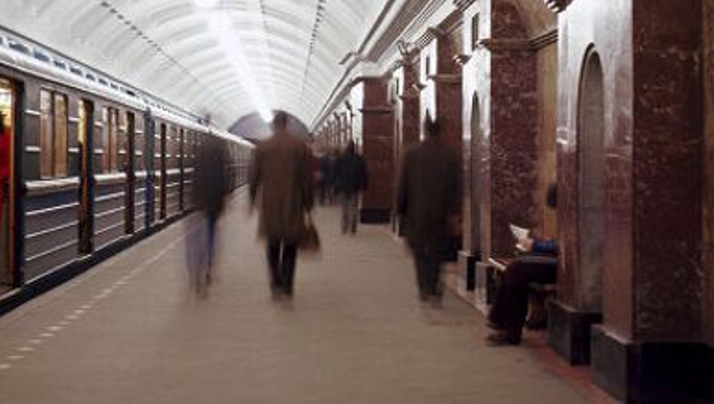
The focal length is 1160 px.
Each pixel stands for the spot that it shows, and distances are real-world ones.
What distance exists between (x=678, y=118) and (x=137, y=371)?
3.42m

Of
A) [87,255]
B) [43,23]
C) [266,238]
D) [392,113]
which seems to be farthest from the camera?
[392,113]

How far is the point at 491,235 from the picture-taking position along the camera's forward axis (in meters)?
10.8

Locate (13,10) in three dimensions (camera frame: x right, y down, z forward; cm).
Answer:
(-440, -246, 1507)

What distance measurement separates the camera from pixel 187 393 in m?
6.19

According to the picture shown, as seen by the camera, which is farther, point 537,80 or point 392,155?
point 392,155

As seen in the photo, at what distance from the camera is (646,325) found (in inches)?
235

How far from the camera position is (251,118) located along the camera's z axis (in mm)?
68015

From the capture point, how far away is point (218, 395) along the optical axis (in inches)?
241

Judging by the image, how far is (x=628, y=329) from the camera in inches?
238

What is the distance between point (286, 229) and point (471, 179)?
257 centimetres

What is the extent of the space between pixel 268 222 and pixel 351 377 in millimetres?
3638

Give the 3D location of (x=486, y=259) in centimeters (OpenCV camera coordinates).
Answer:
(121, 54, 1088)

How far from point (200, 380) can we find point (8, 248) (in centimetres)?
442

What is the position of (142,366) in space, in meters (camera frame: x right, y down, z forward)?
(-1.31, 1.00, 7.11)

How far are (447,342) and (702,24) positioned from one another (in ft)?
10.1

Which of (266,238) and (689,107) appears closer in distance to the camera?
(689,107)

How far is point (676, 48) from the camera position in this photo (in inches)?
237

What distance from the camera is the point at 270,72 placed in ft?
140

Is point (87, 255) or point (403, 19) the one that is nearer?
point (87, 255)

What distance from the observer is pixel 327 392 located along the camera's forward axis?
6230 millimetres

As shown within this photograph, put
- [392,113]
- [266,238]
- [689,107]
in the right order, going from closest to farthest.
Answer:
[689,107]
[266,238]
[392,113]

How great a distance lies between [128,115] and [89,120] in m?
3.07
